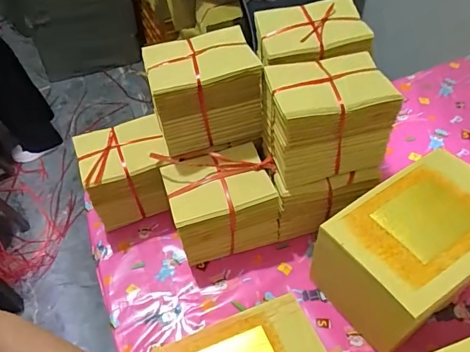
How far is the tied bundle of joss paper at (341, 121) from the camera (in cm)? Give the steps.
Edge pixels: (263, 104), (401, 104)
Real size ≈ 20.9 cm
Size in pixels = 401 − 263 = 138 px
Focal length ≈ 420 px
Distance = focal length × real size ÷ size in pixels = 420 × 20.9 ÷ 138 = 63.6 cm
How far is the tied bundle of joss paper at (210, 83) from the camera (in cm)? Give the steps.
Edge pixels: (199, 35), (225, 147)
Real size ≈ 18.8 cm
Size in pixels = √((225 − 199)² + (147 − 35)²) = 115 px
Distance = focal length × real size ÷ size in pixels = 420 × 18.8 ÷ 115 = 68.7 cm
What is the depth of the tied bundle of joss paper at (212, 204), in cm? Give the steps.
Edge pixels: (171, 217), (277, 189)
Real size ≈ 18.6 cm
Size in pixels = √((277 − 171)² + (217 − 189)²) = 110 px
Distance = focal length × real size ÷ size in pixels = 420 × 18.6 ÷ 110 = 71.0 cm
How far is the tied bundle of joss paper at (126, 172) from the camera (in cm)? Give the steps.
Edge pixels: (113, 127), (140, 220)
Real size ≈ 17.5 cm
Size in pixels = √((140 − 113)² + (220 − 127)²) = 97 px
Distance = focal length × real size ÷ size in pixels = 420 × 17.5 ÷ 97 = 75.8 cm
